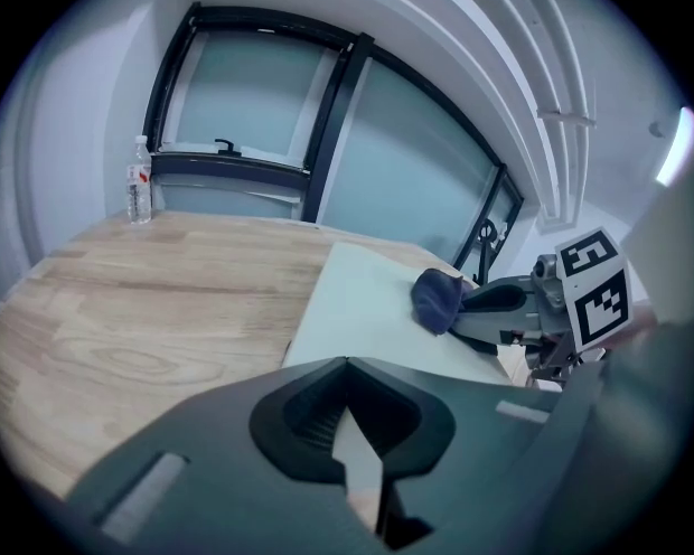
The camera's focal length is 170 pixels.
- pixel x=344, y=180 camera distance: 37 in.
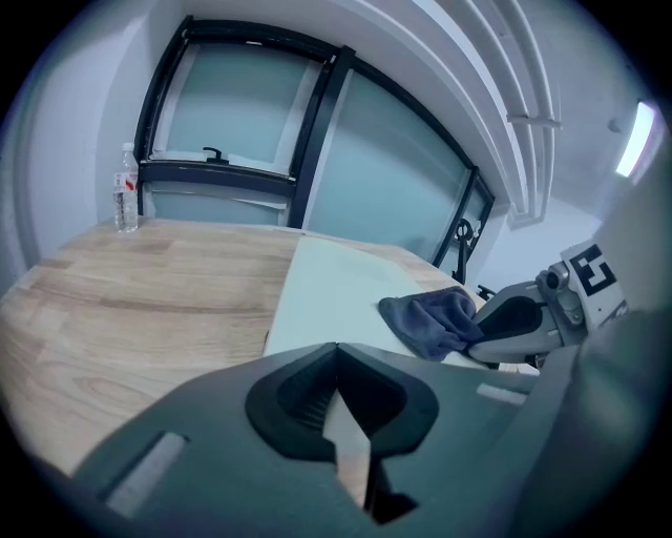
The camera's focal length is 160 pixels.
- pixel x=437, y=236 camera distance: 64 in.
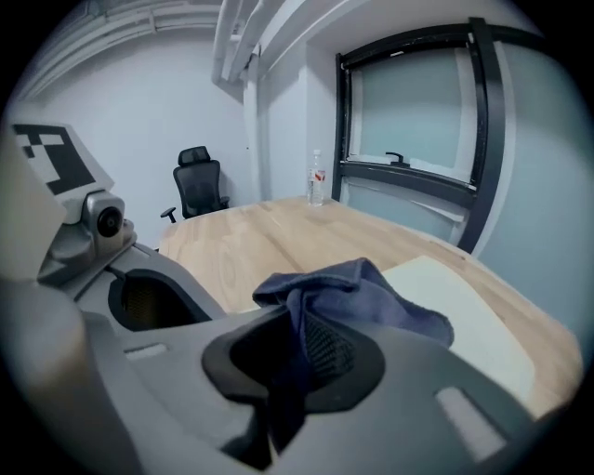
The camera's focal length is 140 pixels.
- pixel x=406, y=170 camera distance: 24 in.
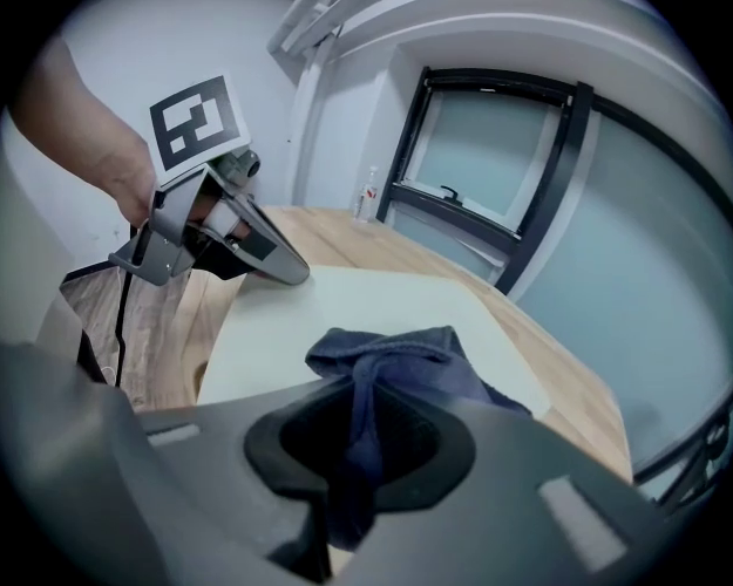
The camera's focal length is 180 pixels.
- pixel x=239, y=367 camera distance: 4 in.
